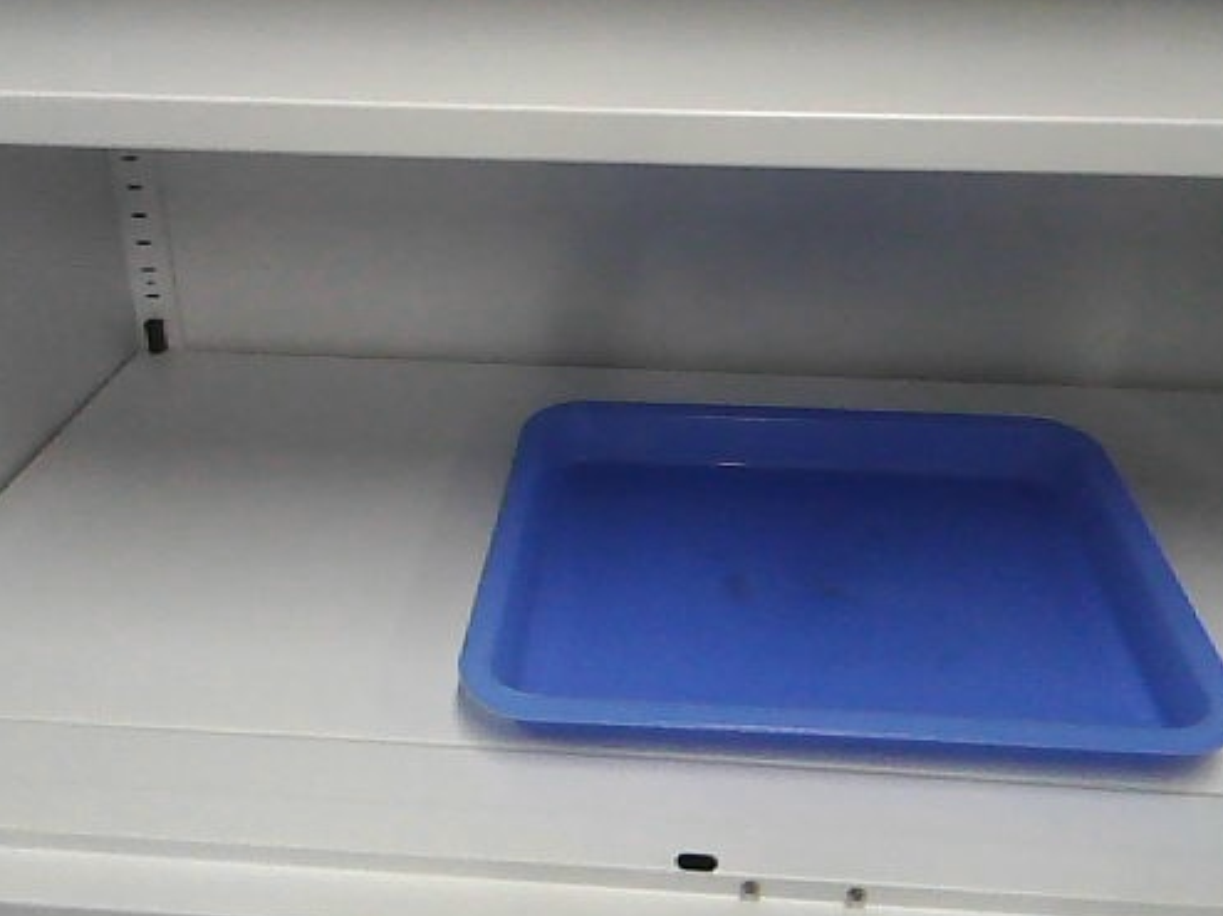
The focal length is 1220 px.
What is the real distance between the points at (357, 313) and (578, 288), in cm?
16.0
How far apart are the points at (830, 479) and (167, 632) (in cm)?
37.0
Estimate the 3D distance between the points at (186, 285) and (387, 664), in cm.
40.5
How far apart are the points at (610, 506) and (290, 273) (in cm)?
31.6
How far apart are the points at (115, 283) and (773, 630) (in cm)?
49.8
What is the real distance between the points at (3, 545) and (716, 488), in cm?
39.5
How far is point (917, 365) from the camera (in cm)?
84.4
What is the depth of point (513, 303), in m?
0.860
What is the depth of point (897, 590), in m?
0.622
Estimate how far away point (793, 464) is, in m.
0.724
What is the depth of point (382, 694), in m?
0.557
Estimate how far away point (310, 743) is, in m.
0.530
